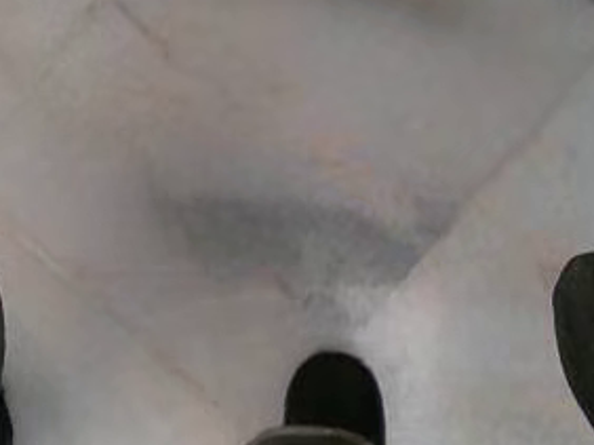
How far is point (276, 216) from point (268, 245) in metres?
0.023

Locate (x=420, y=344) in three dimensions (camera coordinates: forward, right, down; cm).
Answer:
(63.3, 8.8, 8.8)

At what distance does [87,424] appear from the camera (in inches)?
24.94

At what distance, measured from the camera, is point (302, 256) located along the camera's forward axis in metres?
0.642

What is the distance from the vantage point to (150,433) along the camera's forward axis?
0.632m

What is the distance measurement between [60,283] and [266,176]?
0.596 feet

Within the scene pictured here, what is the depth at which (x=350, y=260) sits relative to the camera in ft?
2.101

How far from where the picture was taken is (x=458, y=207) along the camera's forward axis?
0.642 meters

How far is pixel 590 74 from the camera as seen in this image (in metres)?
0.650

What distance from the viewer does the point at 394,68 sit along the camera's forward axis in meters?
0.653

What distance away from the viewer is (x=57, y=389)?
2.090ft

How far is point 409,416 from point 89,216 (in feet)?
0.931

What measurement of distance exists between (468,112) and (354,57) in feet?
0.306

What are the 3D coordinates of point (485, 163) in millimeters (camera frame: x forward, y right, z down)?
(645, 136, -44)

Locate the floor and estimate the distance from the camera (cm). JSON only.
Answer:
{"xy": [194, 155], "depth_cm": 65.2}
